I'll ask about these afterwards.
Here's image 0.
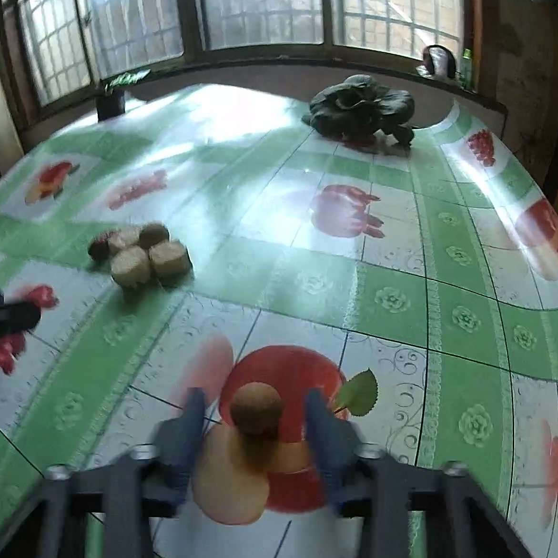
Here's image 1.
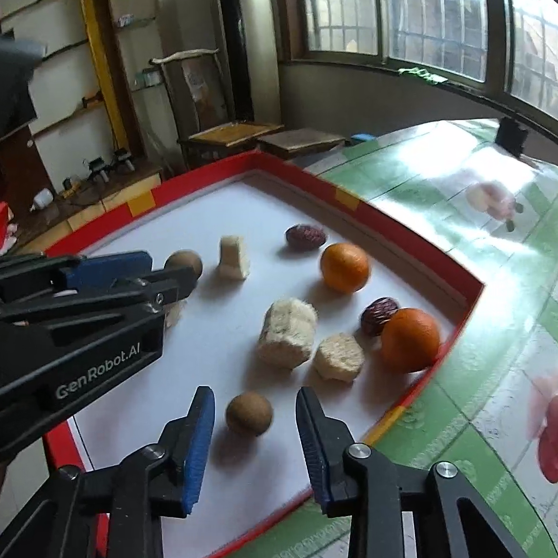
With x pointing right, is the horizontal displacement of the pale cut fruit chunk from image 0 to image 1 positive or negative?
Positive.
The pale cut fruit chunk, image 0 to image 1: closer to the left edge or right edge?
Right edge.
